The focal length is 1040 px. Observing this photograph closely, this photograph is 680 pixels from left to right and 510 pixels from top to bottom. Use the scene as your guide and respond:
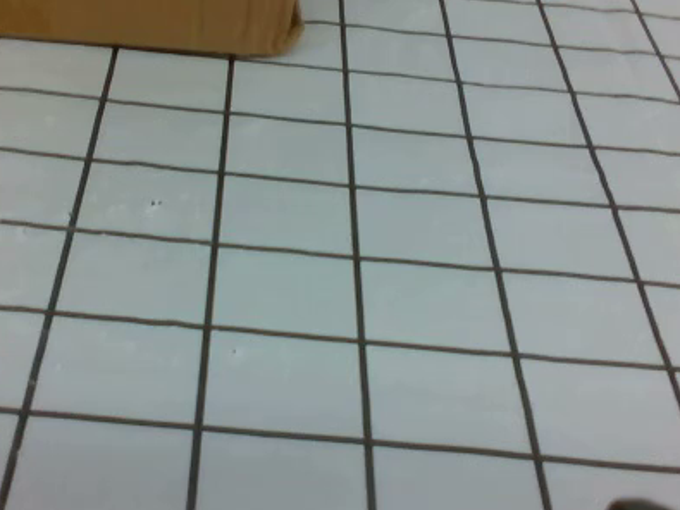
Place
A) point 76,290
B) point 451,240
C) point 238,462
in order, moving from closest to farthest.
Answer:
point 238,462 < point 76,290 < point 451,240

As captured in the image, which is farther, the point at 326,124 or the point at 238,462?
the point at 326,124

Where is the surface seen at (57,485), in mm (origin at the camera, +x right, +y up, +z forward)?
(-74, -61, 270)

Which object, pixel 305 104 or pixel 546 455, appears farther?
pixel 305 104

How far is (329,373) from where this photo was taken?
0.316 meters

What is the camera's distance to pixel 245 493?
27.7cm

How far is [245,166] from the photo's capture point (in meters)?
0.388

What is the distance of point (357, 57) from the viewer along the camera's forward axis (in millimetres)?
461

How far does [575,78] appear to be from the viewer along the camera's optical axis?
474mm

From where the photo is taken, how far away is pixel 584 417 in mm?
319

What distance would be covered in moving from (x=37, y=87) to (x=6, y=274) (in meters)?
0.110

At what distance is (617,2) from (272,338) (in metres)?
0.303

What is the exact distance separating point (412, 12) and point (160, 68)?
0.131 meters

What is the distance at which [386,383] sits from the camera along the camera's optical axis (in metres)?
0.316

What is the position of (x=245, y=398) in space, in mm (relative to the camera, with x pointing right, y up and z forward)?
(-28, -42, 302)

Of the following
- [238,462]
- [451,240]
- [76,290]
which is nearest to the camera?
[238,462]

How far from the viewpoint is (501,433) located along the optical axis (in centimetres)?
30.9

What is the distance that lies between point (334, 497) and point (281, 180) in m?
0.141

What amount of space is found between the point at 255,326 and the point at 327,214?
65mm

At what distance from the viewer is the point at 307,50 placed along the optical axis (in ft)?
1.503

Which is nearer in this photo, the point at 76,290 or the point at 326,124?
the point at 76,290

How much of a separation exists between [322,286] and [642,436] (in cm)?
10.8

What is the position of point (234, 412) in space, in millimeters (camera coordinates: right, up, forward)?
(-30, -45, 298)
